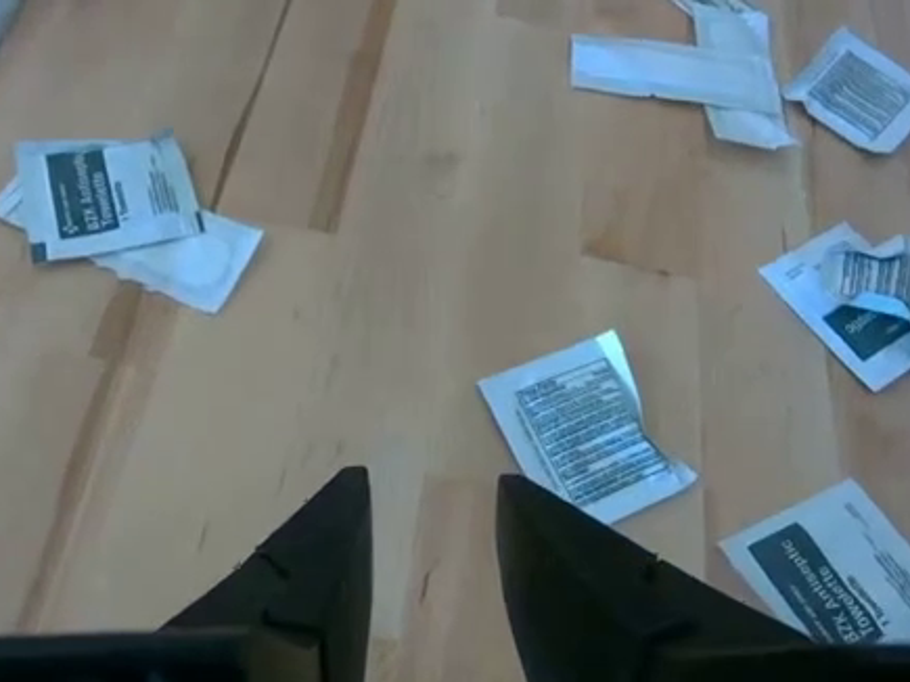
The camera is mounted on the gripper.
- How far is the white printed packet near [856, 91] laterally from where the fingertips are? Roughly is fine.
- Looks like 20 cm right.
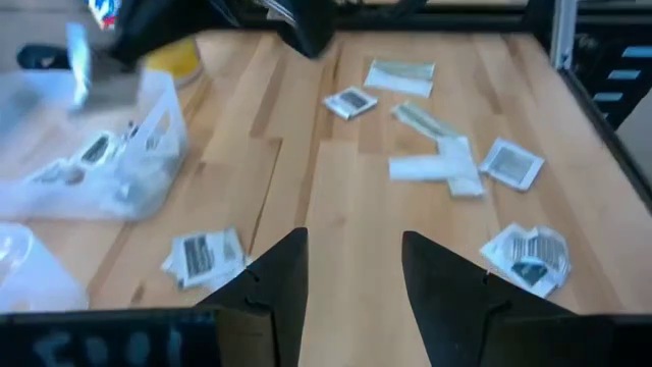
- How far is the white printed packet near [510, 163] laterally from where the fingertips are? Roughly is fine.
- Looks like 18 cm right.
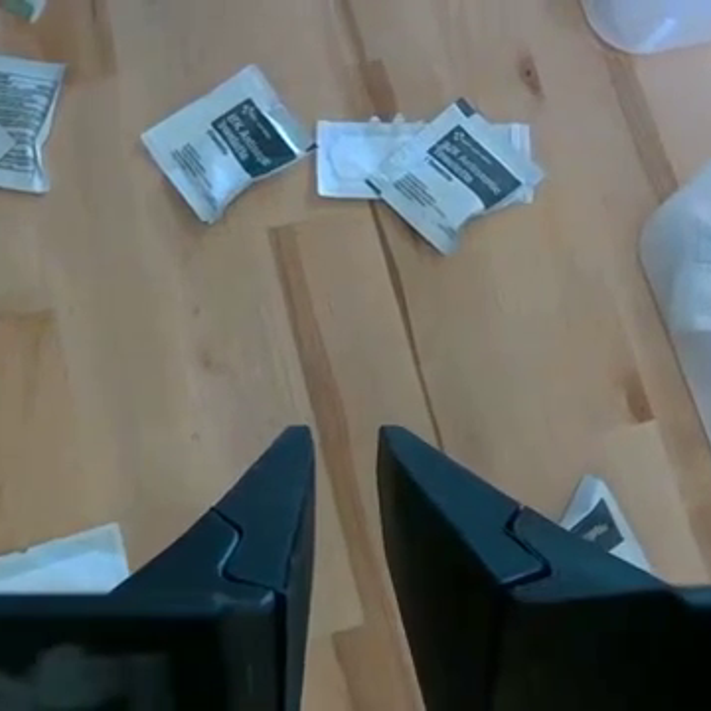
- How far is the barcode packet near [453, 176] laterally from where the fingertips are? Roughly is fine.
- Looks like 5 cm right.
